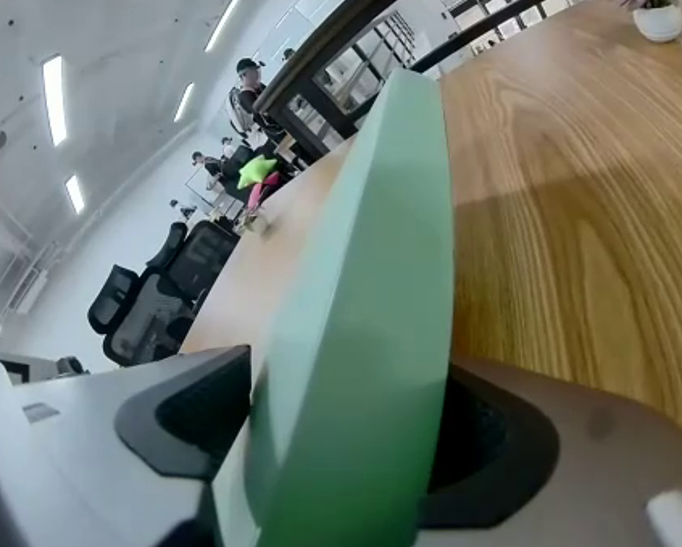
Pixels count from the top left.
Input: Between the spot at column 186, row 65 and the spot at column 149, row 255, how far is it (m)?
Output: 4.18 meters
Input: Checking: how far is the spot at column 220, row 112 from the spot at column 281, row 176 (m)?
Output: About 5.01 meters.
Input: Of the spot at column 158, row 308 and the spot at column 187, row 246, which lies nearer to the camera?
Output: Closer: the spot at column 158, row 308
Input: From the camera's point of view, is the spot at column 165, row 99 or the spot at column 220, row 112 farther away?
Output: That would be the spot at column 220, row 112.
Input: What is the direct line distance between the spot at column 158, row 308 and the spot at column 187, row 246 (m)?
Output: Roughly 0.46 meters.
